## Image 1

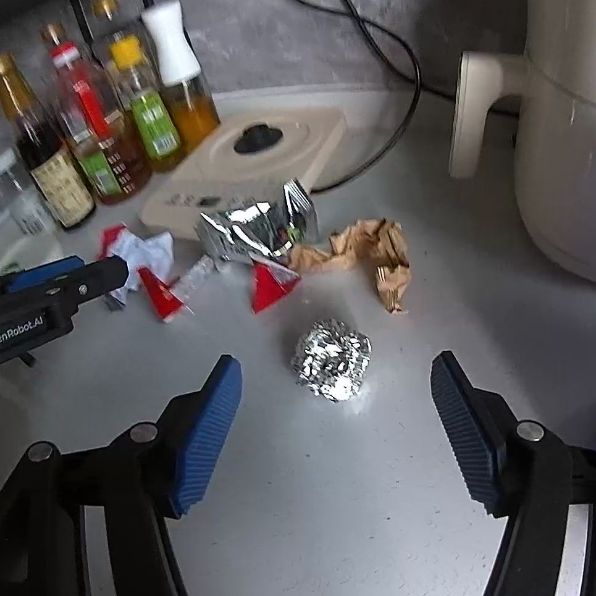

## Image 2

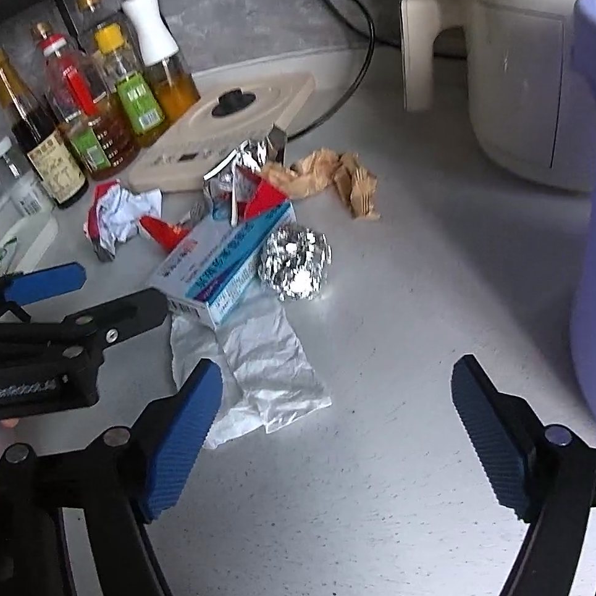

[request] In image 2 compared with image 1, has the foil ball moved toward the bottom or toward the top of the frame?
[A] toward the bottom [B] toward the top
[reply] [B]
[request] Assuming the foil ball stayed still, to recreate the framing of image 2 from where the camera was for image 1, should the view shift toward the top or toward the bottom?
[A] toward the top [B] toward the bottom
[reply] [B]
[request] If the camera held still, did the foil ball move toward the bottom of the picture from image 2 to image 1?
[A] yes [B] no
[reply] [A]
